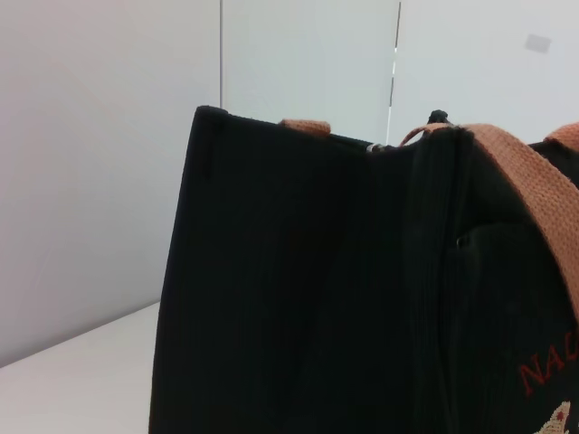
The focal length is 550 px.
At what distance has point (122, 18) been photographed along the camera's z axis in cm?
45.6

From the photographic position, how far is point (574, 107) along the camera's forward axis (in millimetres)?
761

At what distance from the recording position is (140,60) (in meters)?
0.482

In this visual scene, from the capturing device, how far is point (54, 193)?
44.3 cm

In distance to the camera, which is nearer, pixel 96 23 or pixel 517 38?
pixel 96 23

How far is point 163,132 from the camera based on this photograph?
0.525 meters

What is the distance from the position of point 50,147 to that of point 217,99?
19.2 centimetres

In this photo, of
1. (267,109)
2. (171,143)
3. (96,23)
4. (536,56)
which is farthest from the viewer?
(536,56)

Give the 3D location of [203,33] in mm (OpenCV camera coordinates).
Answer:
(-77, -179, 533)

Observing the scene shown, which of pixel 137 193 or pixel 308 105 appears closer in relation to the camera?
pixel 137 193

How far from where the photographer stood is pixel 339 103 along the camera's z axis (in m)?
0.765

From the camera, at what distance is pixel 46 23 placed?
1.327 ft

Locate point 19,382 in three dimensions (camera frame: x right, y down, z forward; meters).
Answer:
(-0.200, 0.123, 0.421)

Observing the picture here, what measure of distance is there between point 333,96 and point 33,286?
45.9 centimetres

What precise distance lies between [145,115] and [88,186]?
8.5 centimetres

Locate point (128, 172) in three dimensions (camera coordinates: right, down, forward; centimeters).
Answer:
(-14.0, -4.3, 50.2)

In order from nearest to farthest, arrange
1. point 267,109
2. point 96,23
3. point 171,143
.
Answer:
1. point 96,23
2. point 171,143
3. point 267,109

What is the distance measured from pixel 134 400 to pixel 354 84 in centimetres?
54.5

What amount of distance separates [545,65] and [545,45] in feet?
0.088

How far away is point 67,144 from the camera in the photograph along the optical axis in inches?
17.42

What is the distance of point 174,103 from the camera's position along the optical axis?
526mm

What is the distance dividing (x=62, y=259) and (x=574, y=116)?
67.8cm

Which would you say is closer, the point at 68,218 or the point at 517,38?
the point at 68,218
